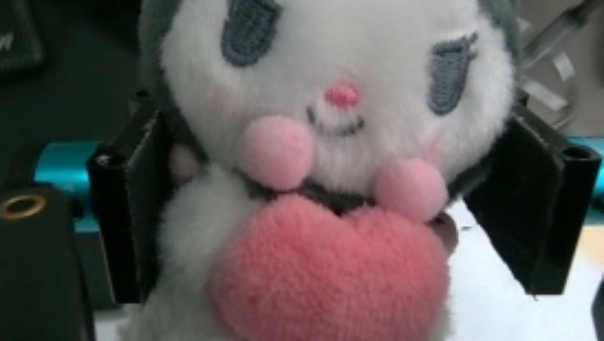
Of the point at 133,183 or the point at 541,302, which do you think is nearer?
the point at 133,183

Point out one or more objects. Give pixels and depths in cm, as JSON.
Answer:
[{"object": "plush toy", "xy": [329, 95], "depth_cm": 7.1}]

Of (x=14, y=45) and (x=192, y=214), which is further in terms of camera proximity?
(x=14, y=45)

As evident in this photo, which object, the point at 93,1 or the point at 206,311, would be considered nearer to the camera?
the point at 206,311

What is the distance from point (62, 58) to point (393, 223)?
0.228 metres

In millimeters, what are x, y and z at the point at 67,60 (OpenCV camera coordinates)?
(-122, -57, 241)

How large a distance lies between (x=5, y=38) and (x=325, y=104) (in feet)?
0.709

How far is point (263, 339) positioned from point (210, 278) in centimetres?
1.2

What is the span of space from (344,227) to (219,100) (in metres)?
0.028

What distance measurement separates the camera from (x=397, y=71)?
2.83 inches

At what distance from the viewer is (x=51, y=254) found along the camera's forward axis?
2.39 inches

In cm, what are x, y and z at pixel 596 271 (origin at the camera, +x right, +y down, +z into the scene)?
(16.9, 5.8, 28.6)

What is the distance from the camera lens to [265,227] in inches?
2.61

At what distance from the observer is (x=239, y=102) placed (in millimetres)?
74

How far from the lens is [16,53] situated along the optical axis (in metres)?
0.221

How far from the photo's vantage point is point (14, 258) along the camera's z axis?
6.0 centimetres

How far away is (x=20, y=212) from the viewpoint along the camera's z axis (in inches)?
2.69

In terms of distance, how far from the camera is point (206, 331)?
0.067m
